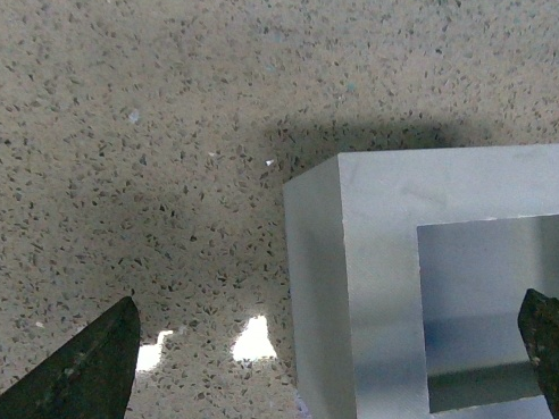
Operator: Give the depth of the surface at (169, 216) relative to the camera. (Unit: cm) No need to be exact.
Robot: 18 centimeters.
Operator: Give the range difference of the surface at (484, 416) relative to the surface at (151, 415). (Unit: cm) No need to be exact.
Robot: -6 centimeters.
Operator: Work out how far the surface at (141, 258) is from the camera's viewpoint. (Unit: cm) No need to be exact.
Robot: 18 centimeters.
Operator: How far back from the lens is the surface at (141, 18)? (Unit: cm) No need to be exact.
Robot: 18 centimeters.
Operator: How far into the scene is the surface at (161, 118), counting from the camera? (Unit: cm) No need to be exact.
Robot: 18 centimeters.
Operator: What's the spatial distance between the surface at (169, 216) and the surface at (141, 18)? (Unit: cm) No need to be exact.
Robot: 8 centimeters.
